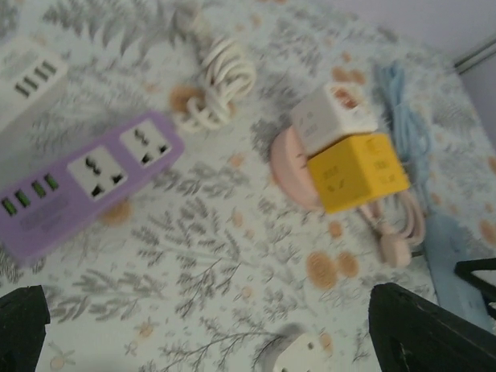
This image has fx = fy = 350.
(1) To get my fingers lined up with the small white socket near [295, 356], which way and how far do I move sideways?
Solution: 77 mm right, more or less.
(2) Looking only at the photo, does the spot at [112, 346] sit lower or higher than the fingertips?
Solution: In the photo, the spot at [112, 346] appears lower than the fingertips.
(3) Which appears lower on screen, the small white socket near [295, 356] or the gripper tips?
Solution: In the image, the small white socket near [295, 356] appears lower than the gripper tips.
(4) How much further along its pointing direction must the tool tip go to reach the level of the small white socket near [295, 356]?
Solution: 128 mm.
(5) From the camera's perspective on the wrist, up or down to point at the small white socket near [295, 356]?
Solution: In the picture, down.
